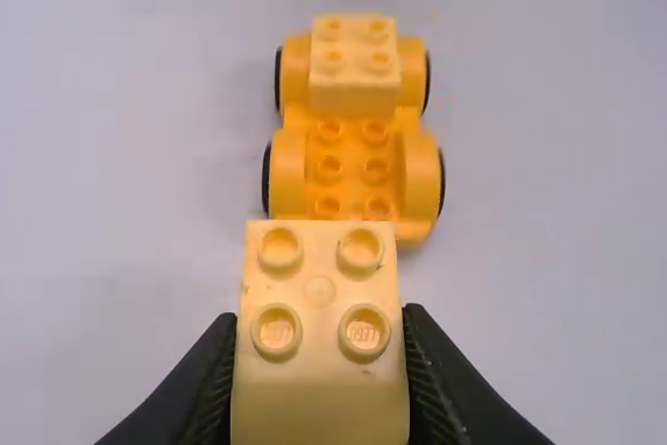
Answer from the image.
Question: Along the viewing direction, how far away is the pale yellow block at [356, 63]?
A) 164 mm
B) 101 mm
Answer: A

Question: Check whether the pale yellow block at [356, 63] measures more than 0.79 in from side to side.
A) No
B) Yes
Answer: B

